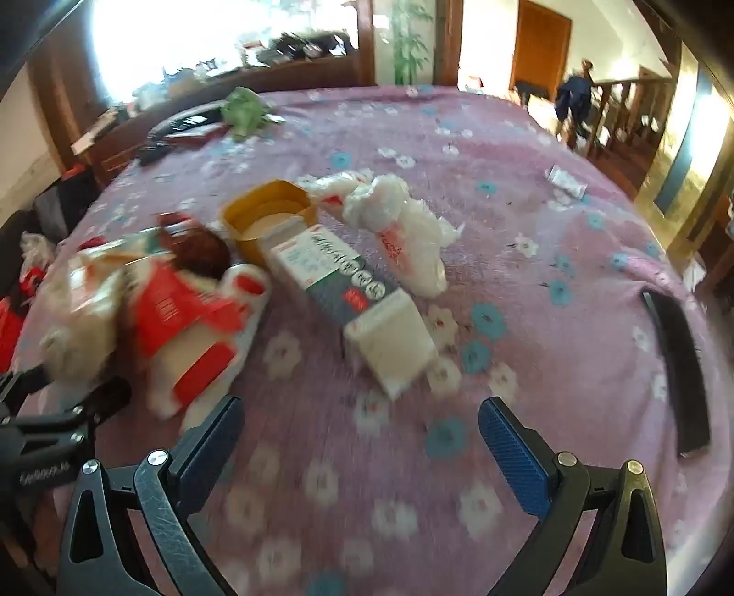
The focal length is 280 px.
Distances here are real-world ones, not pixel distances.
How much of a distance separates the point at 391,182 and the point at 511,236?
0.132m

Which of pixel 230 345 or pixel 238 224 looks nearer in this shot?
pixel 230 345

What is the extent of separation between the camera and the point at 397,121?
38.1 cm

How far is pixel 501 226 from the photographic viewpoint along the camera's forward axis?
0.220m

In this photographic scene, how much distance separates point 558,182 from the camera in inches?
10.59

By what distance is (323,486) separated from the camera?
0.116m

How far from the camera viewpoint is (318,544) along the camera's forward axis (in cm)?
9.9

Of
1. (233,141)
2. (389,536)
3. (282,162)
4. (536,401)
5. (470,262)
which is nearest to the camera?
(389,536)

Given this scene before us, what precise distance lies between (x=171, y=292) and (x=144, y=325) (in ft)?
0.072

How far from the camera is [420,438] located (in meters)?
0.129

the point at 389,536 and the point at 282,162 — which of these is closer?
the point at 389,536

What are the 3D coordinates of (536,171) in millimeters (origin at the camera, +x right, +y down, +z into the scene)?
(229, -190, 281)

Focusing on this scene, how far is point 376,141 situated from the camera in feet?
1.060

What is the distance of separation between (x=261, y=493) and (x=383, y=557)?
2.63 inches

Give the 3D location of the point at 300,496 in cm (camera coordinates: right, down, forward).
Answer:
(-3.0, 8.7, 11.3)

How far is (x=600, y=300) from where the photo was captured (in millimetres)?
173

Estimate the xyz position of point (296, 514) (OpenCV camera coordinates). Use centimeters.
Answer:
(-3.1, 9.5, 10.7)

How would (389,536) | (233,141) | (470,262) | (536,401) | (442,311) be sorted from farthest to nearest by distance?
(233,141)
(470,262)
(442,311)
(536,401)
(389,536)

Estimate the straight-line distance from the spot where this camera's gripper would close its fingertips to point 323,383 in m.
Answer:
0.028

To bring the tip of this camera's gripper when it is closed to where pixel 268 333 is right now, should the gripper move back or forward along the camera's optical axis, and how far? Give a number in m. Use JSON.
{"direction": "forward", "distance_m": 0.034}

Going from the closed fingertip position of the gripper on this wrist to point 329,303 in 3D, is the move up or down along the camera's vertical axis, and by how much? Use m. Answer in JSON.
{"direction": "up", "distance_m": 0.043}

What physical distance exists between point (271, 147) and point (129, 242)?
0.234 m

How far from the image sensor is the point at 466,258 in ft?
0.643

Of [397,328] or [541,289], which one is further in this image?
[541,289]

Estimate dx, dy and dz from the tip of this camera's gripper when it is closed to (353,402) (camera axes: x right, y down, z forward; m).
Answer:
(-0.005, 0.008, 0.011)

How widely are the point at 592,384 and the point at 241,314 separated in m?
0.223

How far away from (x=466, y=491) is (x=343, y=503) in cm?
6.0
